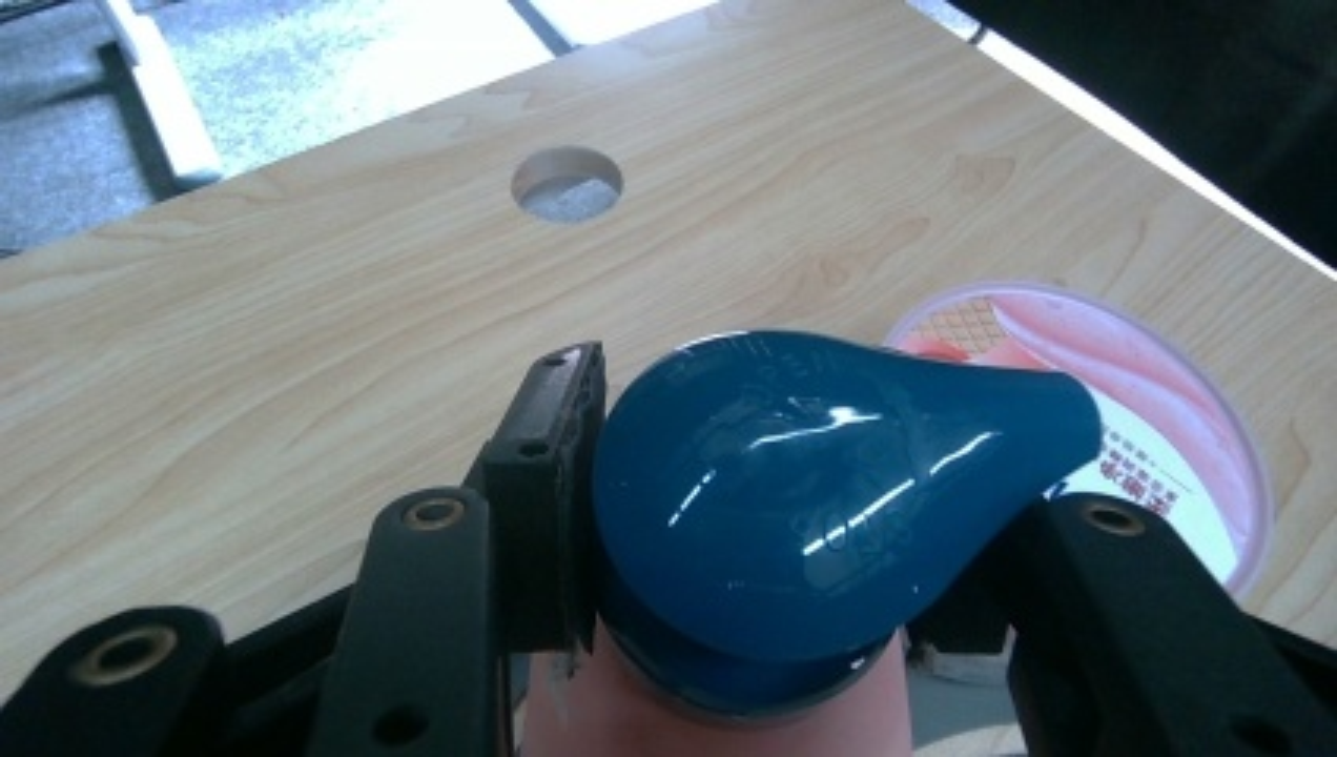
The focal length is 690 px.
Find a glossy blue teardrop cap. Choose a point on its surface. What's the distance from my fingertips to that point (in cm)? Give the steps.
Where the fingertips would meet: pixel (731, 418), depth ≈ 11.2 cm
Glossy blue teardrop cap: pixel (805, 487), depth ≈ 7.3 cm
Ahead = object depth - fingertip depth = 7.3 - 11.2 = -3.9 cm
Right of the fingertips ≈ 0.4 cm
Down from the fingertips ≈ 0.5 cm
Total distance = √(ahead² + right² + down²) = √((-3.9)² + 0.4² + 0.5²) = 4.0 cm
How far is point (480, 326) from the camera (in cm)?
26.4
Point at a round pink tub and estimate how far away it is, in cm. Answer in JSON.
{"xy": [1143, 405], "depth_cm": 17.1}
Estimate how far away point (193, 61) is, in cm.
130.5
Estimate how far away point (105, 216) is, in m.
1.097
